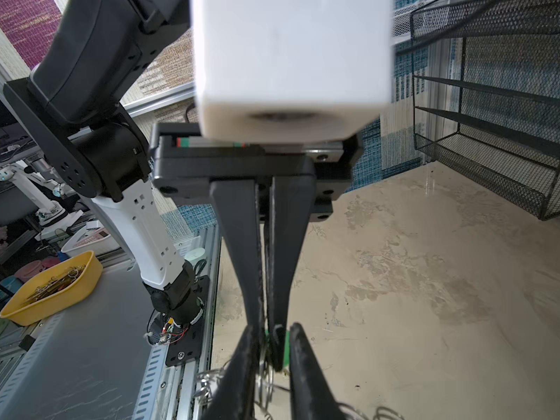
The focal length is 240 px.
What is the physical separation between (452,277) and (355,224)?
0.748ft

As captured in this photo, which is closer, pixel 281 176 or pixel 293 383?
pixel 293 383

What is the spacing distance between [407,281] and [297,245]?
0.438m

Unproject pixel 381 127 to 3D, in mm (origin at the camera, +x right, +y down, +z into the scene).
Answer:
(307, -235, 724)

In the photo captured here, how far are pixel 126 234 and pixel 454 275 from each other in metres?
0.567

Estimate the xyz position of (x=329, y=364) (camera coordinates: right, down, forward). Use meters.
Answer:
(0.080, 0.234, 0.388)

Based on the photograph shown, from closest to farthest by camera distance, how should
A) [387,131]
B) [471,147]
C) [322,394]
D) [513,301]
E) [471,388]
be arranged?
1. [322,394]
2. [471,388]
3. [513,301]
4. [471,147]
5. [387,131]

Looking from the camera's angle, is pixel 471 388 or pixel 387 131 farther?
pixel 387 131

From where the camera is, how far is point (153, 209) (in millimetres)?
372

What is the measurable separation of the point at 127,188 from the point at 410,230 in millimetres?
563

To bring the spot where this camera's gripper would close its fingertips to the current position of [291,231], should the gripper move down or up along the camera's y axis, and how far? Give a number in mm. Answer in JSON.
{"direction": "up", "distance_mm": 40}

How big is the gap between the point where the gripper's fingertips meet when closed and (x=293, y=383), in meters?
0.020

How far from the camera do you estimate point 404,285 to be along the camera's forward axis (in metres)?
0.455

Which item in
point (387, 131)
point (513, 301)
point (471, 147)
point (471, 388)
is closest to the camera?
point (471, 388)

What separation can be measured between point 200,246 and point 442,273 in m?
0.615

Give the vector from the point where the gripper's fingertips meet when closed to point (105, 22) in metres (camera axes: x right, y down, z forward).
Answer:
(-0.120, -0.174, 0.067)

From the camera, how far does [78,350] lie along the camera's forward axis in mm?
552

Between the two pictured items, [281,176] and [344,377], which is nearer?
[281,176]

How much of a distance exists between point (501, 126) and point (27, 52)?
3.504 feet

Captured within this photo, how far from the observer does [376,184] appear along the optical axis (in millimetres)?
723

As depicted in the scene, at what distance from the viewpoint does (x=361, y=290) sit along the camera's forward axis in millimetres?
471

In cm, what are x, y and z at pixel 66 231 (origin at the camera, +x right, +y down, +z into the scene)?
(-100.7, 9.3, 108.2)

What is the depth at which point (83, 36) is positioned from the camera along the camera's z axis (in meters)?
0.175

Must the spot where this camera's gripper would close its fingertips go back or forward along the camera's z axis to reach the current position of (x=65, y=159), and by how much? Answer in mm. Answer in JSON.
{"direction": "forward", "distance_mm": 158}

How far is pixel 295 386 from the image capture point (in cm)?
7.3

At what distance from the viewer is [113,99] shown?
23.5cm

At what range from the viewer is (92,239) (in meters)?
0.843
